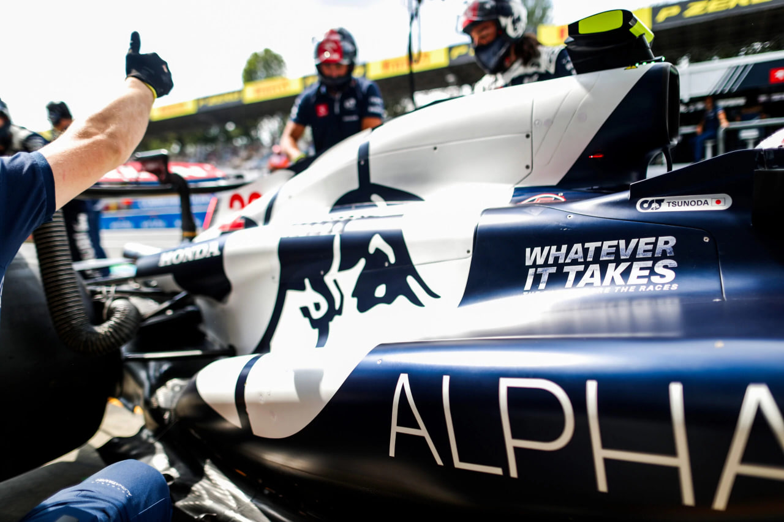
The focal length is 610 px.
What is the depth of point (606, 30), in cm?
189.1
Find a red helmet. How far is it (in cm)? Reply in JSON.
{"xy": [335, 54], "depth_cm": 318.9}
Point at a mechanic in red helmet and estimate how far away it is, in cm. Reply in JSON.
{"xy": [333, 100], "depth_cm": 336.1}
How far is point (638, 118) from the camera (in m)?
1.81
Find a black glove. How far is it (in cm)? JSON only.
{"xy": [148, 68], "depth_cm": 165.3}
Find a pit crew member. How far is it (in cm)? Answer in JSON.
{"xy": [78, 208], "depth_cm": 448.6}
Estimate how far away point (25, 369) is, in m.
1.89
